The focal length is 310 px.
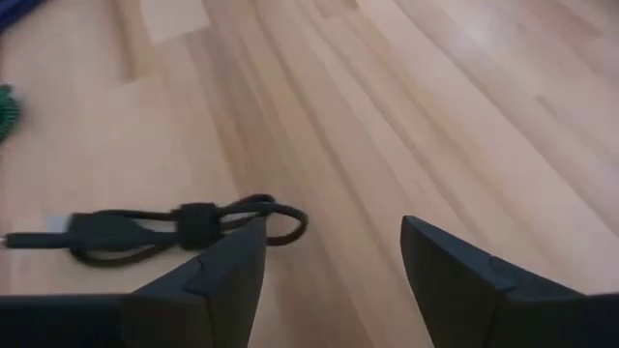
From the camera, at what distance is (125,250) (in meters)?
0.139

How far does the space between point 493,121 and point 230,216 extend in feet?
0.473

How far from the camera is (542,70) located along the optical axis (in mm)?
180

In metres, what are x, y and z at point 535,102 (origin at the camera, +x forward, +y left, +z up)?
(0.170, -0.125, 0.040)

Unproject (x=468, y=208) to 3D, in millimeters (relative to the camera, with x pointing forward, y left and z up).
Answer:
(145, -75, -15)

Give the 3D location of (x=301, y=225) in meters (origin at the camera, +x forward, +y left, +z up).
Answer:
(0.143, 0.003, -0.022)

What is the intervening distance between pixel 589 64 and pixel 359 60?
132 millimetres

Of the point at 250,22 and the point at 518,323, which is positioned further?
the point at 250,22

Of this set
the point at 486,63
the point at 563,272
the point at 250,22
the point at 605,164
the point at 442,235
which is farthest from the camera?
the point at 250,22

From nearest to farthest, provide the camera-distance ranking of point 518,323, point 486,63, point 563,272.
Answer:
1. point 518,323
2. point 563,272
3. point 486,63

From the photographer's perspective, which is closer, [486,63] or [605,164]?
[605,164]

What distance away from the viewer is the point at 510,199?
0.480 feet

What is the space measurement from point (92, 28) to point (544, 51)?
295 millimetres

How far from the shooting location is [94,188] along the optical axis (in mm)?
160

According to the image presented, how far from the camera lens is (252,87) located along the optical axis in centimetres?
18.5

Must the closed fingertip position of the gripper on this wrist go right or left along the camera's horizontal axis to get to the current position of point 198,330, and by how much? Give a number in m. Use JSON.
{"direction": "left", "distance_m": 0.029}

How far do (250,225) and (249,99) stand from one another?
0.351 feet

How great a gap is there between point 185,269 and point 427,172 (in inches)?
4.91

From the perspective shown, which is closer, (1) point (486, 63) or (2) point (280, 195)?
(2) point (280, 195)

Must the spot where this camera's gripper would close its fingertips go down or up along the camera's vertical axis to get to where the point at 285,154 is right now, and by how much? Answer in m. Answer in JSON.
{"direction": "up", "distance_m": 0.030}

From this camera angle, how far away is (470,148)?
0.160 metres

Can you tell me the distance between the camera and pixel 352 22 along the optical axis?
0.207 m

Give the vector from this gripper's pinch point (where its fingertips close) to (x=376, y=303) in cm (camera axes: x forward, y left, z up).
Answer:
(2.0, -1.8, -3.4)

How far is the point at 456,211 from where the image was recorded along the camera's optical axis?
14.5cm

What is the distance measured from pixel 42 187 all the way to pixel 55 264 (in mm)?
46

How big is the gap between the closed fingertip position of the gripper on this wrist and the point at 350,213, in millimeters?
40

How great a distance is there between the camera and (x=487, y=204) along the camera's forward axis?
14.6 cm
